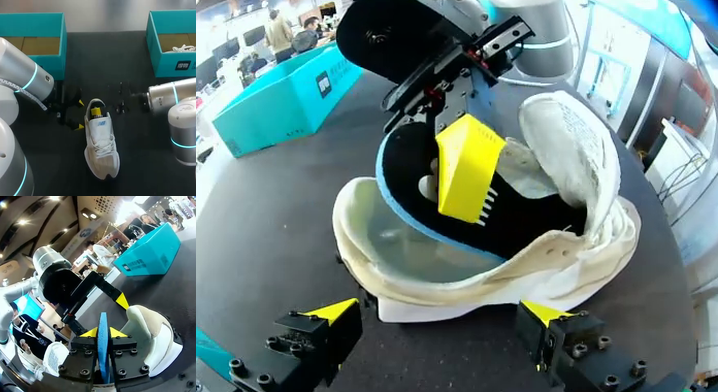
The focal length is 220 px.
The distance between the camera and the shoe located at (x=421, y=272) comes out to 4.5 inches.
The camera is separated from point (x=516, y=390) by 4.9 inches.
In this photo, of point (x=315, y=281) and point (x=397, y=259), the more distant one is point (x=315, y=281).
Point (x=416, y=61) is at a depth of 5.0 inches.
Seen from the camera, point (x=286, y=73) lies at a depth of 19.5 inches.
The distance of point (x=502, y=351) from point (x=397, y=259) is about 5.1 inches.
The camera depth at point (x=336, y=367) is 2.3 inches.
